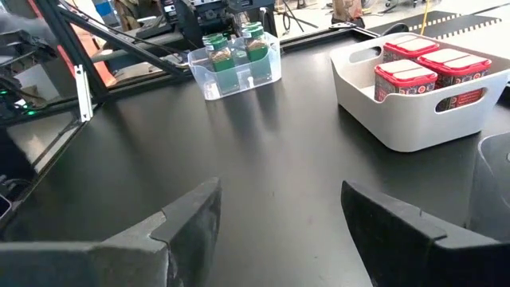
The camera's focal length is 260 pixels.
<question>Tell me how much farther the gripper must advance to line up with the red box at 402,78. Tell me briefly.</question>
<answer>Still 19.8 cm.</answer>
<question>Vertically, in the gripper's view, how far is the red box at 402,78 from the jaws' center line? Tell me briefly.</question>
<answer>Roughly 2.4 cm up.</answer>
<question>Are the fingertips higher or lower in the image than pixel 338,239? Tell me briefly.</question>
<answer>In the image, the fingertips appear higher than pixel 338,239.</answer>
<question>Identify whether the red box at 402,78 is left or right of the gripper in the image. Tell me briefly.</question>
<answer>Right, that's it.</answer>
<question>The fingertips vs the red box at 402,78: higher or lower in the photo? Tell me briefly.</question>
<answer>The fingertips are lower in the photo.</answer>
